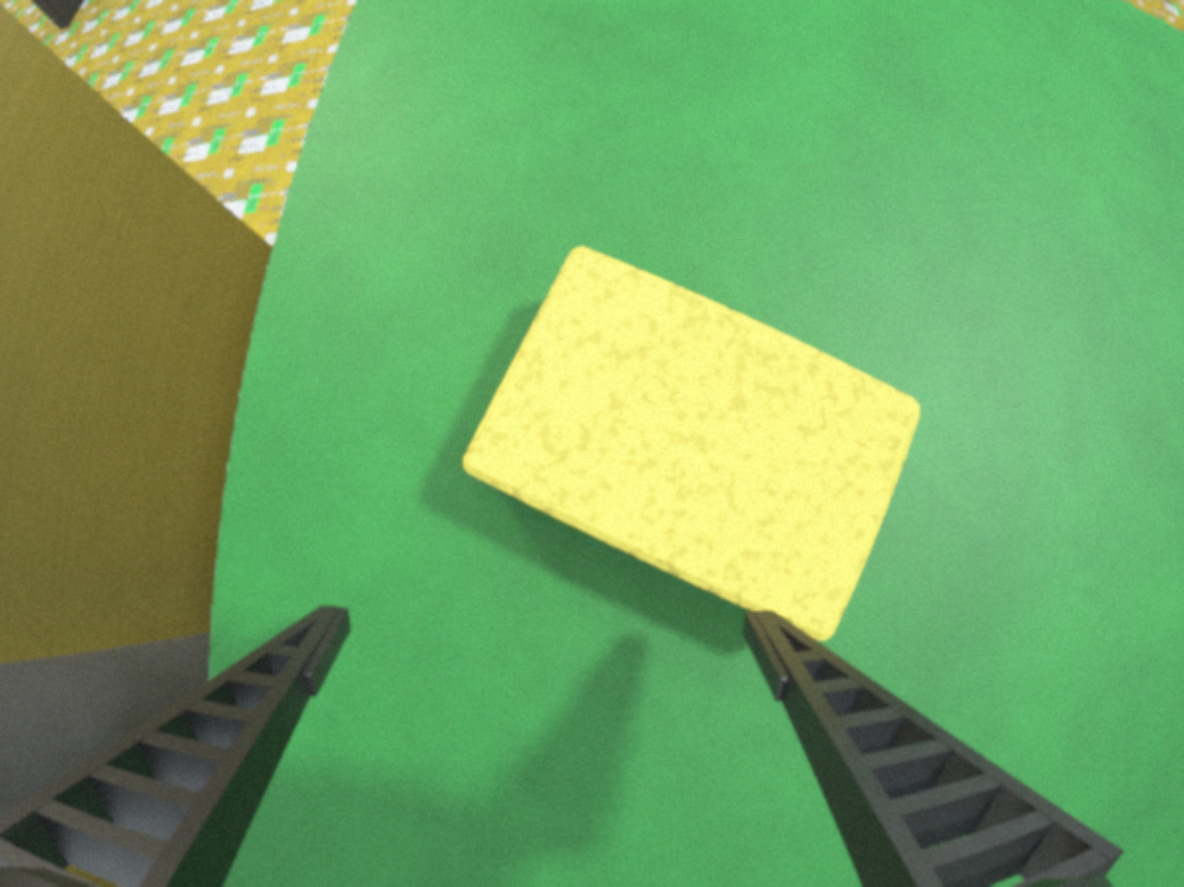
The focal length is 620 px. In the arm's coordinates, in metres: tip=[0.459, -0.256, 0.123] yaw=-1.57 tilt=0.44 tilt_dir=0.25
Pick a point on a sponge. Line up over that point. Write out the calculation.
Sponge: pixel (697, 440)
Where the gripper would land: (566, 603)
Gap right in the image: about 0.035 m
Gap up in the image: about 0.042 m
Image right, in the arm's axes = (cos(yaw), sin(yaw)) = (cos(-1.57), sin(-1.57)) = (0.001, -1.000)
Image up, in the arm's axes = (-sin(yaw), cos(yaw)) = (1.000, 0.001)
Move = gap right * image right + gap up * image up = 0.035 * (0.001, -1.000) + 0.042 * (1.000, 0.001) = (0.042, -0.035) m
Target = tip + move = (0.459, -0.256) + (0.042, -0.035) = (0.501, -0.291) m
Distance to move = sqrt(0.042^2 + (-0.035)^2) = 0.055 m
Lined up to begin with (within 0.02 m)? 0.055 >= 0.02, so no
